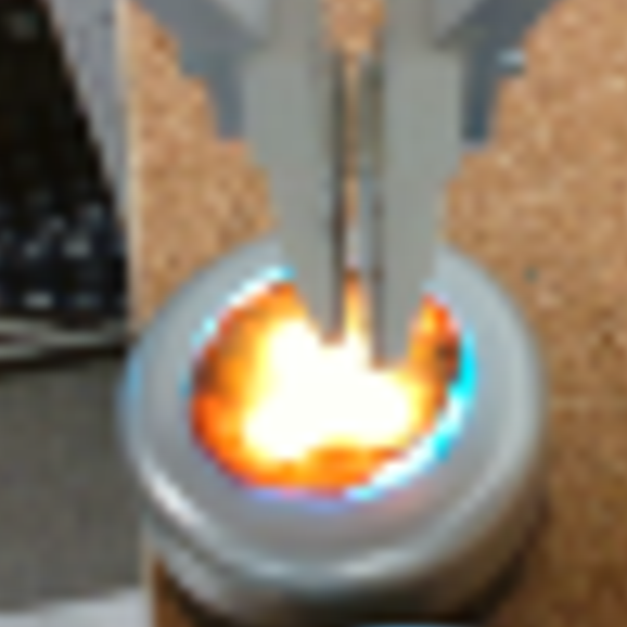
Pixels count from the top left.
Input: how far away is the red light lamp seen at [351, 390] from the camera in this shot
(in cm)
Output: ~20.3 centimetres
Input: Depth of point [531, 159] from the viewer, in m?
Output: ~0.284 metres
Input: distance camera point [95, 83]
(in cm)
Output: ~119.2 centimetres
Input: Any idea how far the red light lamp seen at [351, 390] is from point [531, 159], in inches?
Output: ~4.0 inches
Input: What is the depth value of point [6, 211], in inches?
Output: ~73.6 inches
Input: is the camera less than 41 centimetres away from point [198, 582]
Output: yep
